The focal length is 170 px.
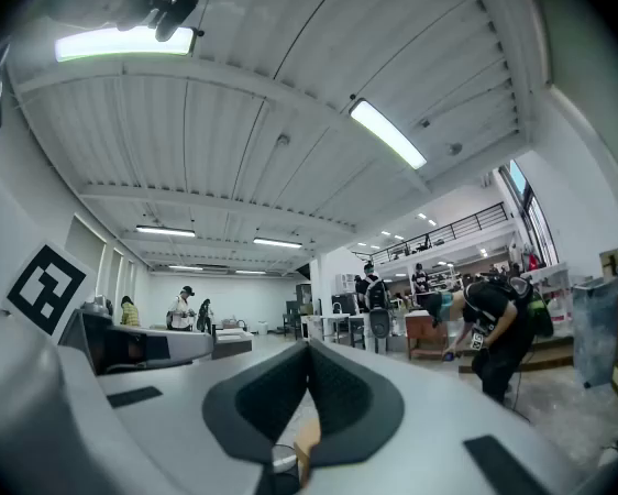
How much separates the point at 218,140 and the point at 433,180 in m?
3.23

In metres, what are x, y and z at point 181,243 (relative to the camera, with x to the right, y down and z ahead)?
(-3.164, -0.144, 3.572)

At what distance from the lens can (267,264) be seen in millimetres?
5554

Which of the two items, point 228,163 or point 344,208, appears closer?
point 228,163

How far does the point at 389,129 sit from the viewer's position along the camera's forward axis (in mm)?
1304

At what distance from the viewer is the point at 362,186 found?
2618 millimetres

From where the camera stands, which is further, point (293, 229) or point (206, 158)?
point (293, 229)

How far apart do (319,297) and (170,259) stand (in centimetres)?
508.2

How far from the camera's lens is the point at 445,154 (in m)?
1.86

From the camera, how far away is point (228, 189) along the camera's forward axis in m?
2.36

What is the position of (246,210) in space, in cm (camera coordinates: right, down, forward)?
(-103.4, -62.5, 267.2)

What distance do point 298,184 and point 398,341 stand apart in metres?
3.36

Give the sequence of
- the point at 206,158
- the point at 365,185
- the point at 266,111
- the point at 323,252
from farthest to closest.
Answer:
1. the point at 323,252
2. the point at 365,185
3. the point at 206,158
4. the point at 266,111

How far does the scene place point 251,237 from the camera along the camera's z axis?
13.429ft

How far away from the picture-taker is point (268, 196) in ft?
8.71

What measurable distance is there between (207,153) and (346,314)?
14.331 feet

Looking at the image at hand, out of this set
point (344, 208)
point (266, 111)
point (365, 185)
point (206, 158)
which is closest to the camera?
point (266, 111)

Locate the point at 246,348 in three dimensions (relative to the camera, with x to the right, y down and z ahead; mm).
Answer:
(-716, 1143, 1640)

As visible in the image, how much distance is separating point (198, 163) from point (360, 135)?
6.586 feet

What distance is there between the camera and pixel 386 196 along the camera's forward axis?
9.463ft

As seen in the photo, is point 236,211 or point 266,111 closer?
point 266,111

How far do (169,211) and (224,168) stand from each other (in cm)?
163.6

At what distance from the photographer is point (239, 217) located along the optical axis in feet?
10.48
